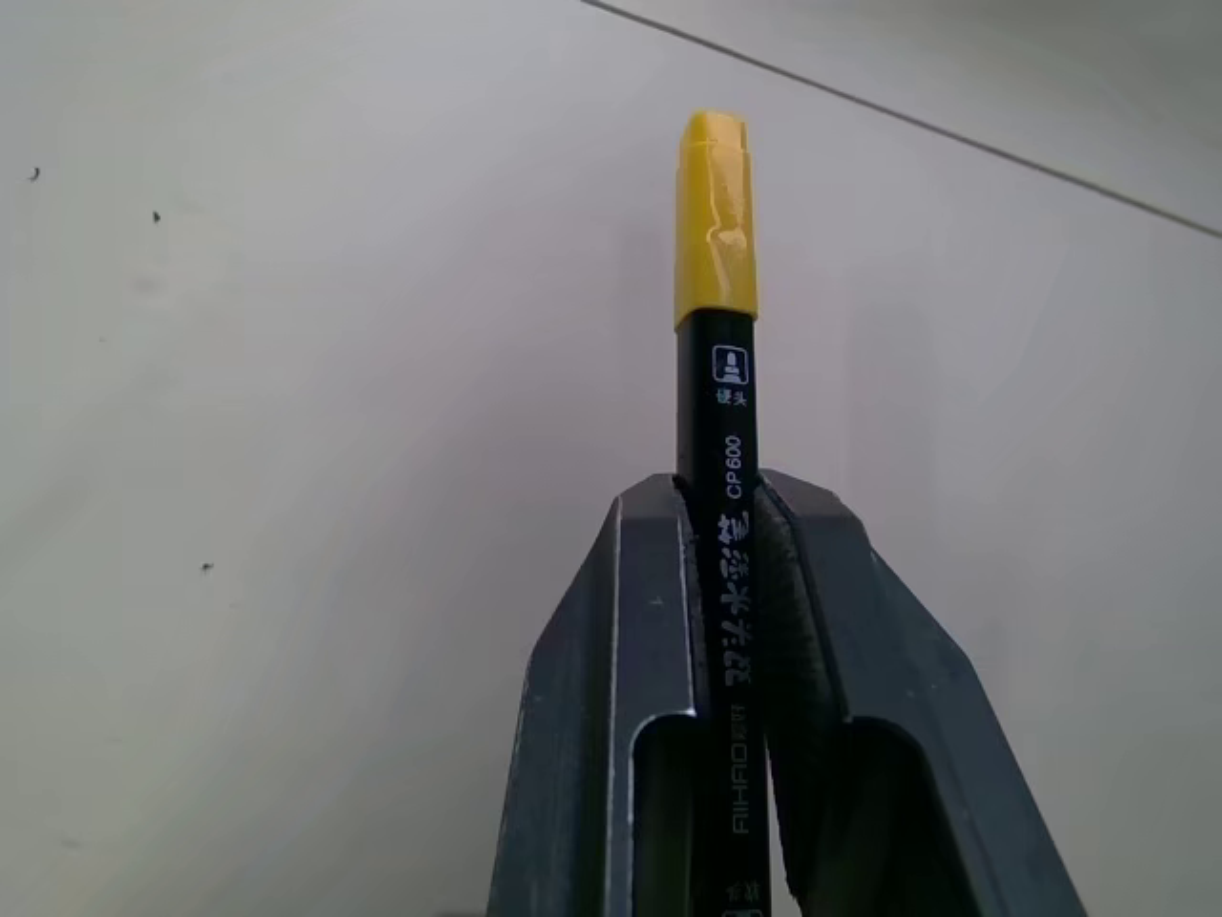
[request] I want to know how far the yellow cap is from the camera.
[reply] 10 cm
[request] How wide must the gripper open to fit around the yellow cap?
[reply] 1 cm
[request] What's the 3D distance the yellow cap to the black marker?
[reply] 5 cm
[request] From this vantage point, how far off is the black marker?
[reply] 9 cm
